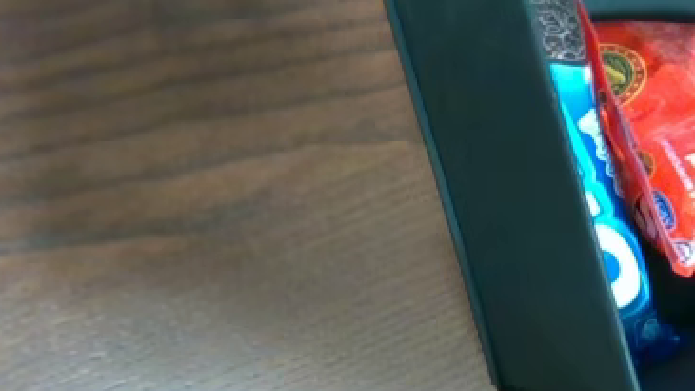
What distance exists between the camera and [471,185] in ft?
0.69

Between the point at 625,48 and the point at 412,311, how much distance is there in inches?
4.90

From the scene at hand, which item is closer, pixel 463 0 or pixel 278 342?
pixel 463 0

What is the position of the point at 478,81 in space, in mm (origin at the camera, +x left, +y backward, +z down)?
(-40, -189, -35)

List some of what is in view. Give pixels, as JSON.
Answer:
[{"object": "pack", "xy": [606, 205]}]

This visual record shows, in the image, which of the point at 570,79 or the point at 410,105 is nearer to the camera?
the point at 570,79

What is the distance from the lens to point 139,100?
212 mm

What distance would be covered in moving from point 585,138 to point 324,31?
9.9 cm

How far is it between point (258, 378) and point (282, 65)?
0.355 ft

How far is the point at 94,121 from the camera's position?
0.21 meters

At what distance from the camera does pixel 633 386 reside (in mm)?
148

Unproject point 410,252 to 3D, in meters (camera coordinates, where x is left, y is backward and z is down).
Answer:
(-0.024, -0.226, 0.021)

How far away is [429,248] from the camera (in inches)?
8.97

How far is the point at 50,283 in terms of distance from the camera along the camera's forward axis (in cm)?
19.9

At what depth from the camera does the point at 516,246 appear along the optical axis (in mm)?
188

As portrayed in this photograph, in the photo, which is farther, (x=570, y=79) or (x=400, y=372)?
(x=400, y=372)

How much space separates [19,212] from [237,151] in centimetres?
6.8

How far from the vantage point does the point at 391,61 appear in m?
0.23
